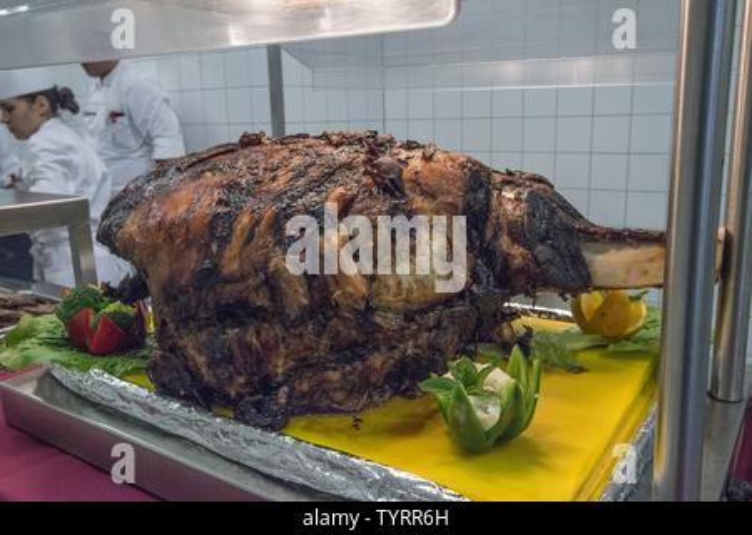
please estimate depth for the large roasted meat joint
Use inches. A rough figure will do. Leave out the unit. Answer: 39
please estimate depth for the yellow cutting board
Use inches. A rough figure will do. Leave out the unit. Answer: 36
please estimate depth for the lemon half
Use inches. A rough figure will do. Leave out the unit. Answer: 45
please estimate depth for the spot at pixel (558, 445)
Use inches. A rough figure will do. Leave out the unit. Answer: 37
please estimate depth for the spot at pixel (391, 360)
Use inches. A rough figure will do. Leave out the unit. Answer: 40
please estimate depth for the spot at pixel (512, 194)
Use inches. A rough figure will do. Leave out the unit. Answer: 42
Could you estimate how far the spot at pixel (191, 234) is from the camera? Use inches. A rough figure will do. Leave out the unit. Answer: 40
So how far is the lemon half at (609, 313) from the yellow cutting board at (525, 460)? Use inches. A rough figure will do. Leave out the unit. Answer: 11
